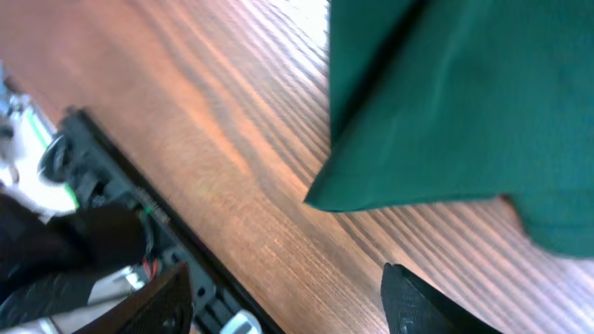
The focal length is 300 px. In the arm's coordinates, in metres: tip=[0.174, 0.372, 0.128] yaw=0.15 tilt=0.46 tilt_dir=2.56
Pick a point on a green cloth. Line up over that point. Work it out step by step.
Green cloth: pixel (462, 73)
Where the gripper would land: (357, 193)
Error right in the picture ≈ 0.062 m
Error up in the picture ≈ 0.081 m
Picture right, in the arm's axes = (cos(yaw), sin(yaw)) = (cos(0.15), sin(0.15)) = (0.989, 0.149)
Picture up, in the arm's axes = (-sin(yaw), cos(yaw)) = (-0.149, 0.989)
Move = error right × picture right + error up × picture up = 0.062 × (0.989, 0.149) + 0.081 × (-0.149, 0.989) = (0.049, 0.089) m
Target = tip + move = (0.174, 0.372) + (0.049, 0.089) = (0.223, 0.461) m
Length of the move = √(0.049² + 0.089²) = 0.102 m
Lined up already (within 0.02 m)? 0.102 ≥ 0.02, so no
